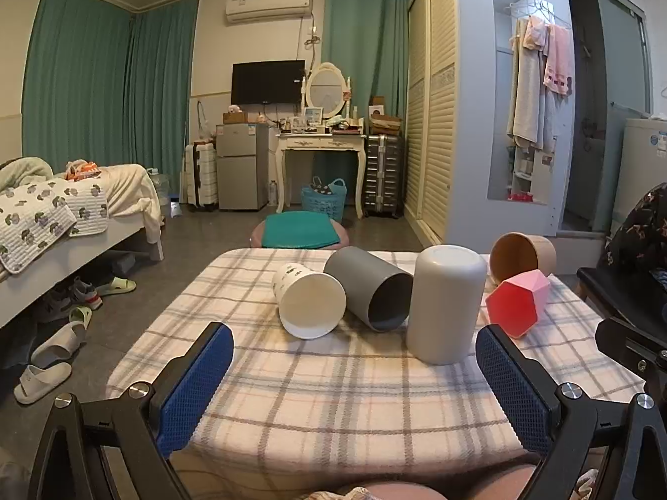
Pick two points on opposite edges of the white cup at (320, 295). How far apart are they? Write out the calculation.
Physical span ≈ 6.9 cm
Edge pixels: (278, 307), (344, 290)
Apparent span = √((344 - 278)² + (307 - 290)²) = 68 px
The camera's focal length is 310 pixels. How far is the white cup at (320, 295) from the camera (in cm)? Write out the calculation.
Distance = focal length · physical span / apparent span = 310 · 6.9 / 68 = 31.5 cm
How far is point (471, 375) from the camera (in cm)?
25.4
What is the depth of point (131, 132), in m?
2.766
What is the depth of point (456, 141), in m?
1.339
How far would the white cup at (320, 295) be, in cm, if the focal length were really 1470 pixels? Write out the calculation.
Distance = focal length · physical span / apparent span = 1470 · 6.9 / 68 = 149.2 cm
